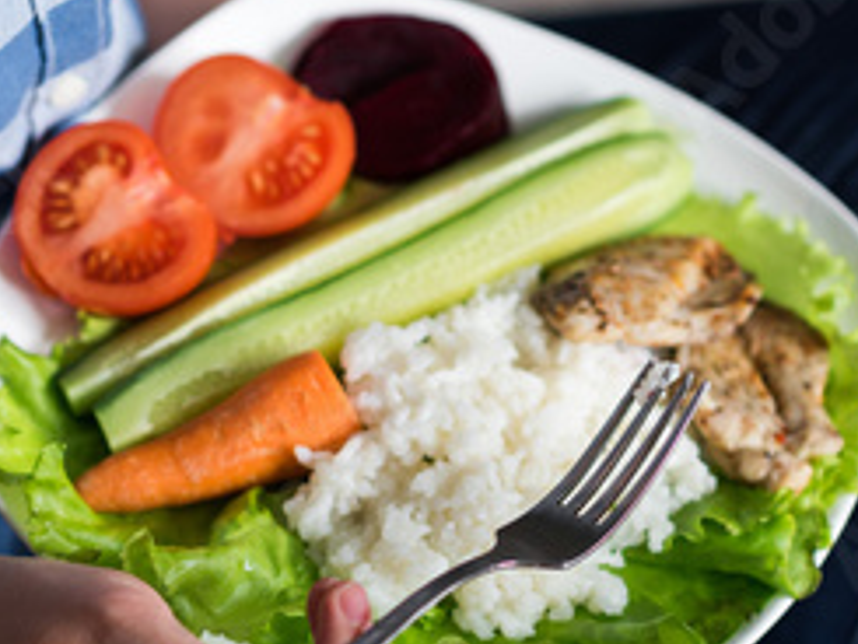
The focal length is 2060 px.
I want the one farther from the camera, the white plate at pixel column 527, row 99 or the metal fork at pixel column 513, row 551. white plate
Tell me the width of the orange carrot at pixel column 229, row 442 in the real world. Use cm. 2.1
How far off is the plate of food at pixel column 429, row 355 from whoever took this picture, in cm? 51.2
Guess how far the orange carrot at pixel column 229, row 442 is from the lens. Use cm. 50.6
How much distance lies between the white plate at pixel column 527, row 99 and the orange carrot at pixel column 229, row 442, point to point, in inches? 5.4
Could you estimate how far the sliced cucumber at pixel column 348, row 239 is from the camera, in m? 0.541
